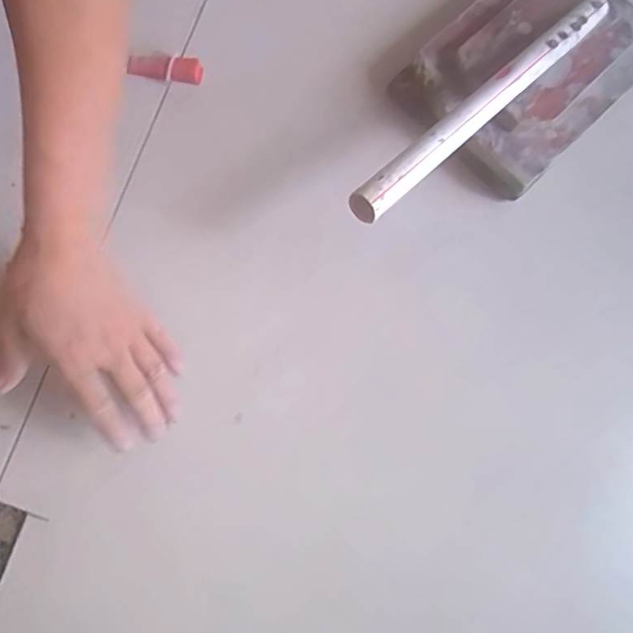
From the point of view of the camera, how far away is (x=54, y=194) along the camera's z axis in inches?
13.21

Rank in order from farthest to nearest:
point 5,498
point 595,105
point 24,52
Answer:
1. point 595,105
2. point 5,498
3. point 24,52

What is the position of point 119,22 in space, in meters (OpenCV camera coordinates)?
(-0.113, -0.169, 0.316)

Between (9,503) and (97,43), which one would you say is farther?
(9,503)

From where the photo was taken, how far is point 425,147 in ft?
1.422

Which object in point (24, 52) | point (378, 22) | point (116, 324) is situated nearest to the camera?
point (24, 52)

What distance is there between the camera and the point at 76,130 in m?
0.330

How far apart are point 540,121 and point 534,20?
90 millimetres

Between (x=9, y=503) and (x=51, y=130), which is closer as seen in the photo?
(x=51, y=130)

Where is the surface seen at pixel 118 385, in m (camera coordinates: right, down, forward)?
(-0.140, 0.048, 0.399)

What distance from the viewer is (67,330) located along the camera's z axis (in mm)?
357

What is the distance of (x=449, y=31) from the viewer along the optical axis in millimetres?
538

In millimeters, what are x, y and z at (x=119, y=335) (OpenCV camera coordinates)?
(-137, 13, 391)

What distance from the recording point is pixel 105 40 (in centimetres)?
31.5

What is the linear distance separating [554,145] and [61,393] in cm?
47.8

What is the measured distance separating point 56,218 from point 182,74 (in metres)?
0.253

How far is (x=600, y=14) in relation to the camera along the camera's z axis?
1.676 feet

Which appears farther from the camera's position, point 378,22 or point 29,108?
point 378,22

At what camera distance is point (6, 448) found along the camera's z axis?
0.453 metres

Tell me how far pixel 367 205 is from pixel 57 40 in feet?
0.722

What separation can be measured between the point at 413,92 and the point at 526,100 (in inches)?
3.82

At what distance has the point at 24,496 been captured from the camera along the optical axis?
452mm

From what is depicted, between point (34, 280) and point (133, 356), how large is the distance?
8.6 centimetres
